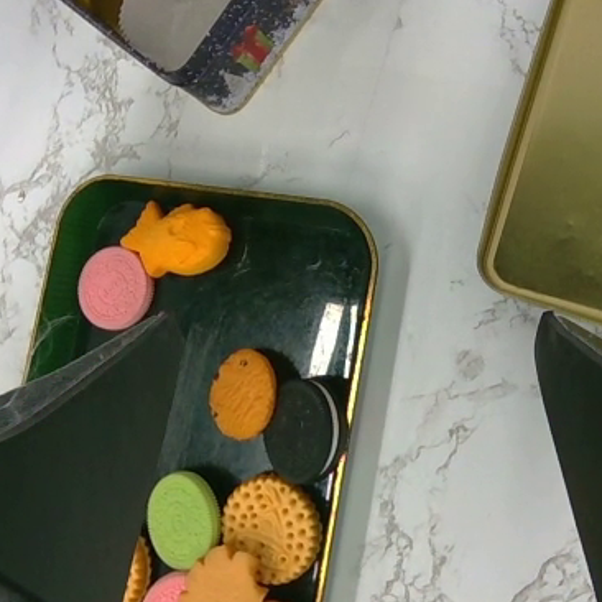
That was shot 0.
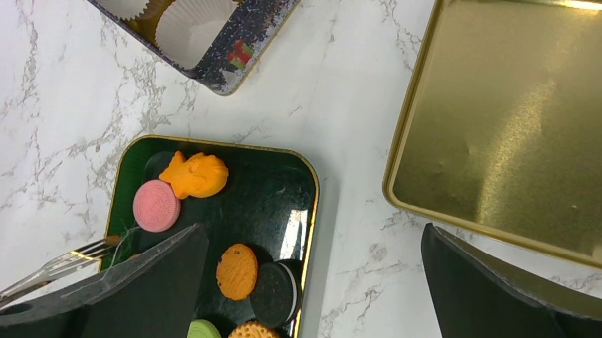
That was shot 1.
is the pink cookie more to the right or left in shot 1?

left

